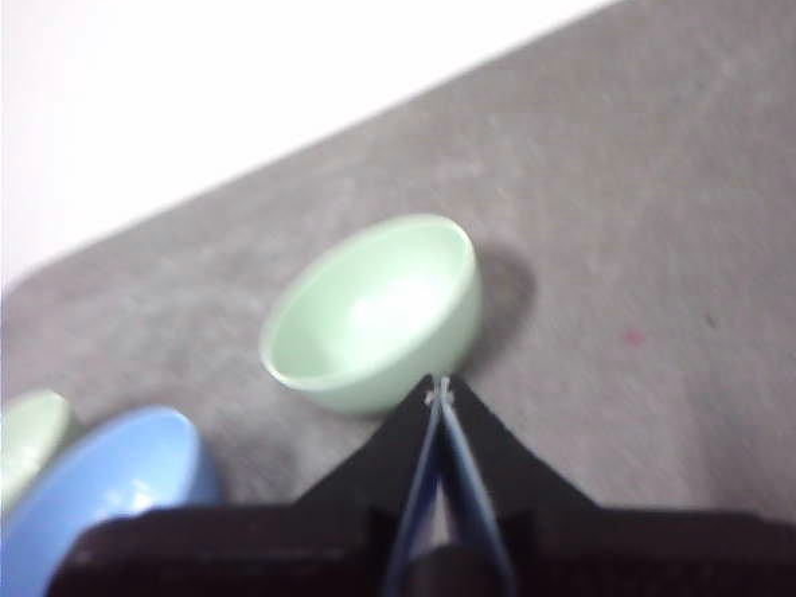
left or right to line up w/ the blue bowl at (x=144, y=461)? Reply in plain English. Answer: Relative to the gripper, the blue bowl at (x=144, y=461) is on the left.
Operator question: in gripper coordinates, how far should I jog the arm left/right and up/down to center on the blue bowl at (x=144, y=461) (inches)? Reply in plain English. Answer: To line the gripper up with the blue bowl at (x=144, y=461) in its own frame, it should move 7.1 inches left and 6.6 inches down.
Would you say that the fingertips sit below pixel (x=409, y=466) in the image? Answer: No.
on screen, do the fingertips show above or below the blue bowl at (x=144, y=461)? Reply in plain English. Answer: In the image, the fingertips are above the blue bowl at (x=144, y=461).
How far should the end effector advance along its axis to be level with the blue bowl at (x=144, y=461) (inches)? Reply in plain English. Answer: The gripper's remaining advance to be level with the blue bowl at (x=144, y=461) is 7.4 inches.
